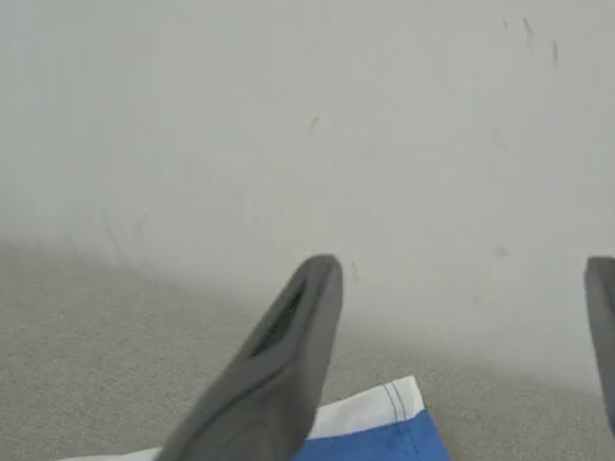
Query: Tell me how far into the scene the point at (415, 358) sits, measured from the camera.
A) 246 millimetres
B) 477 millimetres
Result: B
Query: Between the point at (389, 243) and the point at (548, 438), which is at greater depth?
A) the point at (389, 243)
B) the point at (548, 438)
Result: A
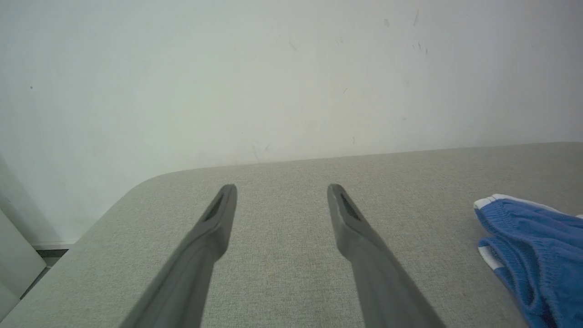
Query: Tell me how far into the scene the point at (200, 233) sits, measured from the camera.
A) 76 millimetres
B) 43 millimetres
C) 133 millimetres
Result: A
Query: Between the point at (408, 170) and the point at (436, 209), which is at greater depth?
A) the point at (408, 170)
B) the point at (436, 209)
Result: A
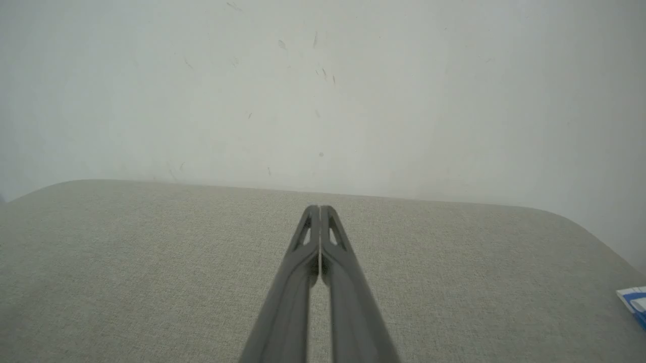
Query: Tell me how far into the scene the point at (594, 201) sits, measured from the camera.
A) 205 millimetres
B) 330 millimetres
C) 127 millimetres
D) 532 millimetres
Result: D
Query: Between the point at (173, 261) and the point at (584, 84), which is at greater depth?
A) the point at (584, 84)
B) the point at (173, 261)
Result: A
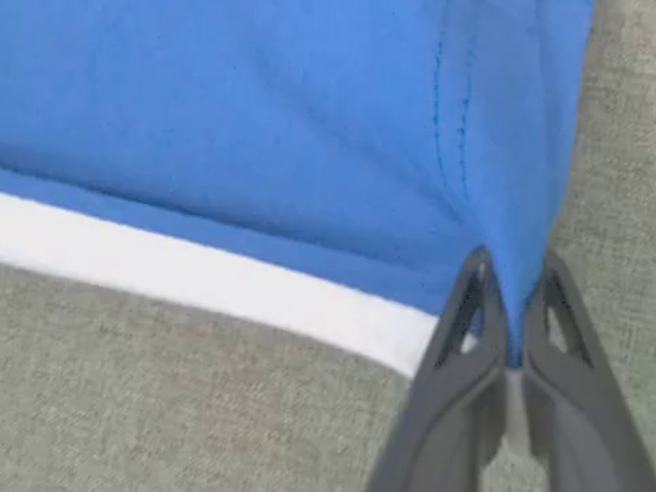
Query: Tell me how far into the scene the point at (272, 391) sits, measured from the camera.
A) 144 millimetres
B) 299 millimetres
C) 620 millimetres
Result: A
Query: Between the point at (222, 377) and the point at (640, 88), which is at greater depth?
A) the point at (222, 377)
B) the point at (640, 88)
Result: A
